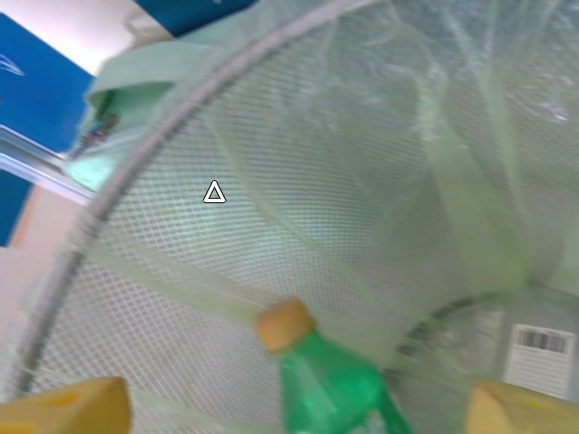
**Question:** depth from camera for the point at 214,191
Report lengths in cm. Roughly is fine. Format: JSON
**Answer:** {"result_cm": 20}

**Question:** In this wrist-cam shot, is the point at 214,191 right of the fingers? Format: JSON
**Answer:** {"result": false}

